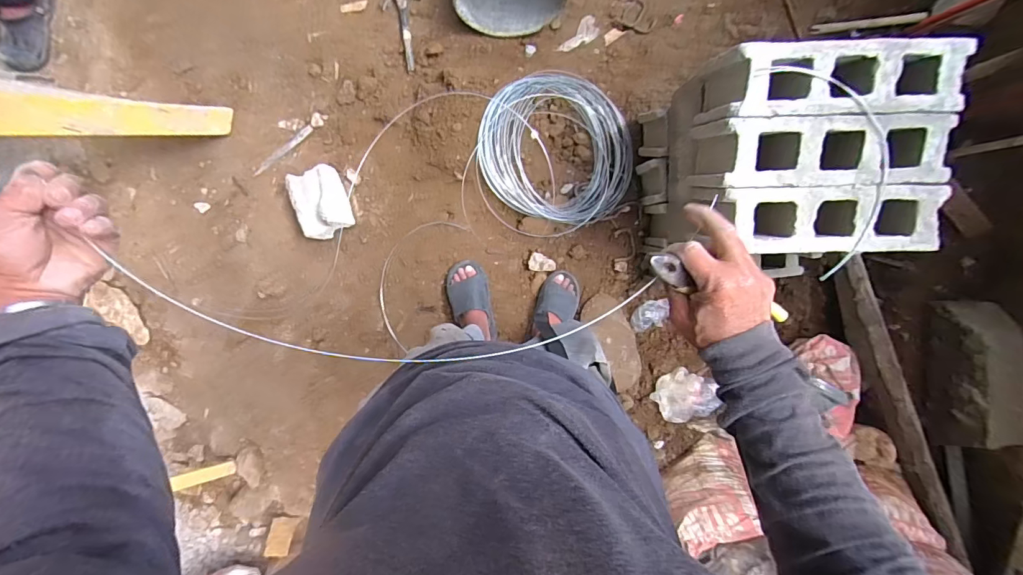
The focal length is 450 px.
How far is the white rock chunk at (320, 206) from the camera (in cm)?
134.3
